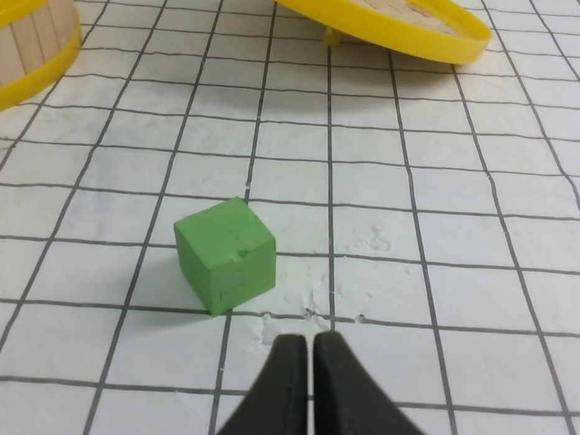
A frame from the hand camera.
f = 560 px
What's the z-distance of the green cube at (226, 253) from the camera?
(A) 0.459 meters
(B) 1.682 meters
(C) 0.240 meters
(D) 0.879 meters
(C)
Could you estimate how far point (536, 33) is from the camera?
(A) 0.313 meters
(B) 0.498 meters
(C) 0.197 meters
(B)
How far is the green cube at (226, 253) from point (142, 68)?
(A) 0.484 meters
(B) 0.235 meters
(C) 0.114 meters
(B)
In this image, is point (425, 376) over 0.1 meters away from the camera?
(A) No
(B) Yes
(B)
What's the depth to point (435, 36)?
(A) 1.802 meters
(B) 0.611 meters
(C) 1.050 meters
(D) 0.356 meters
(D)
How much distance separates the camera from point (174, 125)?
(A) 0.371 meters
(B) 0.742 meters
(A)
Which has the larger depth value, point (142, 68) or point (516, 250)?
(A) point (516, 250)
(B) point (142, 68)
(B)
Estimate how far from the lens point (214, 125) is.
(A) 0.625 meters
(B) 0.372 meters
(B)
